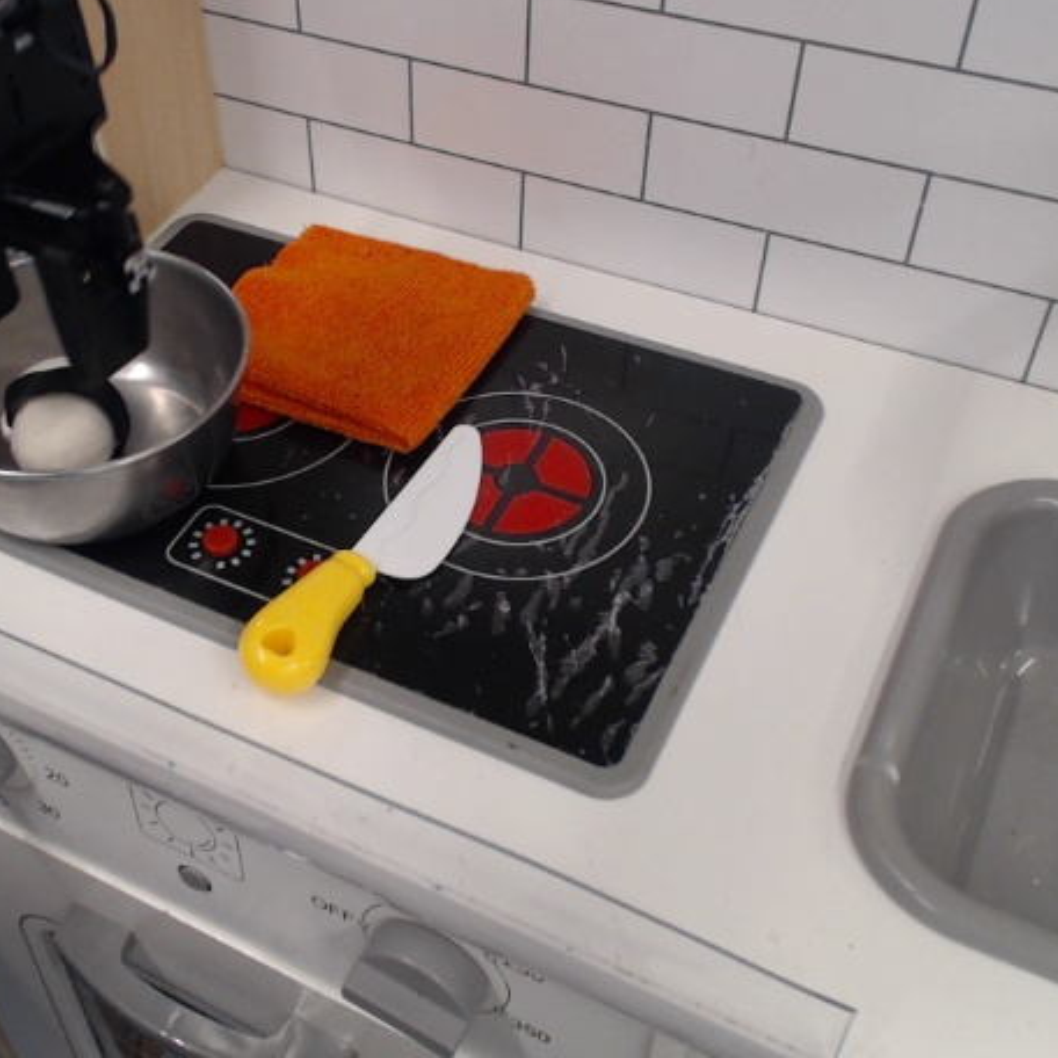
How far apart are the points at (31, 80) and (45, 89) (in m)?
0.006
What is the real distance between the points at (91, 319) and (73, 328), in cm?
0.8
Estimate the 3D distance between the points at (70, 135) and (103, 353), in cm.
6.1
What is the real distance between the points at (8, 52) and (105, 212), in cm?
4.8
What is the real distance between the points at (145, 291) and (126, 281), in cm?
2.4
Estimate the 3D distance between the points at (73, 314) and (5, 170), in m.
0.042
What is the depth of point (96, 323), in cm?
39.4
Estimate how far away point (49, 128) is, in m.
0.390
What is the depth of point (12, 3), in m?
0.361
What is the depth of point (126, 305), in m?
0.415
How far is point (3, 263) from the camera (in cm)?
44.5
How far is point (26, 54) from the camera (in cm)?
37.5
